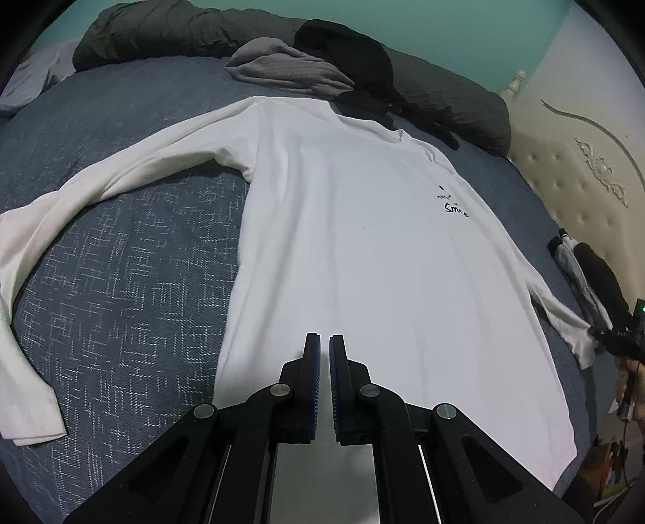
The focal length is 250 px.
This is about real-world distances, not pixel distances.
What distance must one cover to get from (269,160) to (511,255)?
0.36m

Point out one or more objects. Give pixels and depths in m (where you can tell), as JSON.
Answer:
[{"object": "dark bedding", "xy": [169, 32]}, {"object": "bed", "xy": [133, 282], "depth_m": 0.128}]

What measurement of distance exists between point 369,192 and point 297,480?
26.3 cm

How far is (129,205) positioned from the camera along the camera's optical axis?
0.15 metres

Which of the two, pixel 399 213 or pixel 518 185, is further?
pixel 518 185

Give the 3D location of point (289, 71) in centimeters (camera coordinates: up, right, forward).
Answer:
(43.0, -6.8, 38.4)

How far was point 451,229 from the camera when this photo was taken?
28.5 cm

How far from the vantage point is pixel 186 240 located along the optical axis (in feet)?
0.52

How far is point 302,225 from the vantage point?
0.626 ft

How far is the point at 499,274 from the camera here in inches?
10.92

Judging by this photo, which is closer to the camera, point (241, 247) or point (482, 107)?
point (241, 247)

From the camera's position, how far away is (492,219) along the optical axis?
1.140 feet

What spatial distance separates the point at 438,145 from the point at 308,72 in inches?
15.70

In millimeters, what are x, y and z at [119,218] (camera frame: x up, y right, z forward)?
(46, -158, 143)

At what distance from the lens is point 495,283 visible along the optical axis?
26.2cm

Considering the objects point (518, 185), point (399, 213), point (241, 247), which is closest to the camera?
point (241, 247)

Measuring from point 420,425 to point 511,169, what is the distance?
3.908ft

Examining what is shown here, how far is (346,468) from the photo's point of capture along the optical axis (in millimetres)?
111
